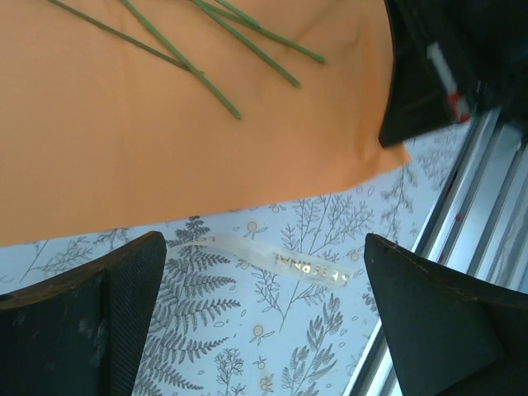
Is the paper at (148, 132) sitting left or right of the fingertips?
Left.

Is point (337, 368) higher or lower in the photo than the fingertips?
Lower.

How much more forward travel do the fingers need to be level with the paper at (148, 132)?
15.7 cm.

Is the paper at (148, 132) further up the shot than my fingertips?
Yes.

